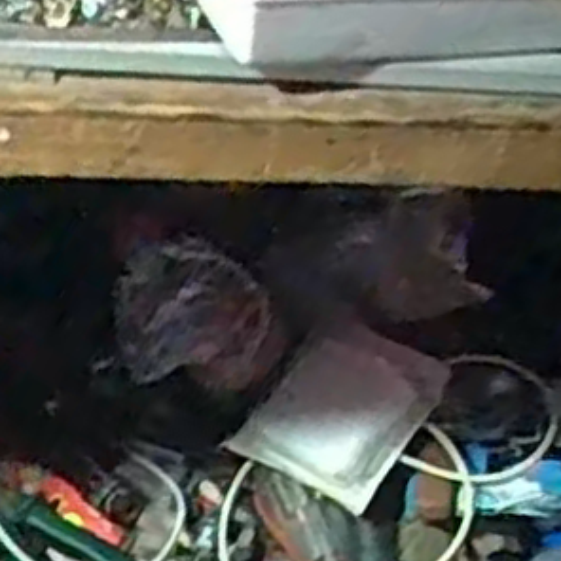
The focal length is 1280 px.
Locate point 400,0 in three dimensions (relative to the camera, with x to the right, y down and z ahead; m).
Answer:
(0.044, -0.102, 0.465)

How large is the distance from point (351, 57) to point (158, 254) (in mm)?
286

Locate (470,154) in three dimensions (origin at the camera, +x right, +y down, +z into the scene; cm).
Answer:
(7.1, -4.7, 47.7)

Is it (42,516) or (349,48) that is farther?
(42,516)

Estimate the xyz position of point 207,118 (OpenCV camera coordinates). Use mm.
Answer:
(-27, -59, 462)

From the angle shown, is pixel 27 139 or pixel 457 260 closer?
pixel 27 139

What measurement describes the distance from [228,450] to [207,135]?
370 millimetres

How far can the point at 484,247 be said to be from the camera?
77.7 cm

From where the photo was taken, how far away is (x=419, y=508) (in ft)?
2.44

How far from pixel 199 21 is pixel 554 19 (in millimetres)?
136

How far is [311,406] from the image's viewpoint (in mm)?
753

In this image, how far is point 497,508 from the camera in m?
0.74

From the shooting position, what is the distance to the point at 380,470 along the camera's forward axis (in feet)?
2.46

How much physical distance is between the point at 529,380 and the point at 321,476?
0.15 meters

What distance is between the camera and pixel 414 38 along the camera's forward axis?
47.1 cm

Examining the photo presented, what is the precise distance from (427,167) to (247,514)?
367mm

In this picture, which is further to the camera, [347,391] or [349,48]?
[347,391]

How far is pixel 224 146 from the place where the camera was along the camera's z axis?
467 millimetres

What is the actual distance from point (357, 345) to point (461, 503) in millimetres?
109

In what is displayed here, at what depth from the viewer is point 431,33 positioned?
47.0cm

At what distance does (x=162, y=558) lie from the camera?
29.83 inches
